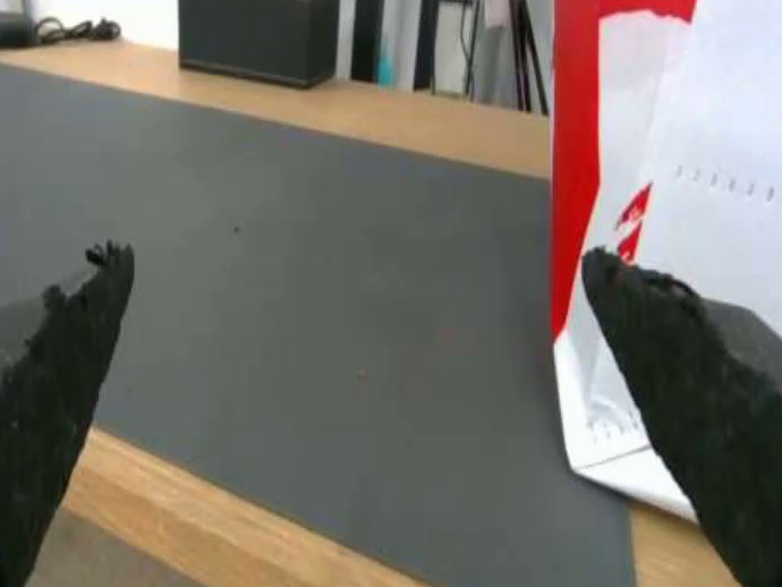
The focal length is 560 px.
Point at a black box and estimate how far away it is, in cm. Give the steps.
Location: (249, 28)
Endpoints: (179, 24), (337, 39)
Apparent span = √((337 - 179)² + (39 - 24)²) = 159 px
Actual span ≈ 22.5 cm
Depth = focal length · actual span / apparent span = 560 · 22.5 / 159 = 79.2 cm
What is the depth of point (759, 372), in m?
0.084
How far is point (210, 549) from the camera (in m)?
0.226
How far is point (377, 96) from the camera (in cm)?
75.6
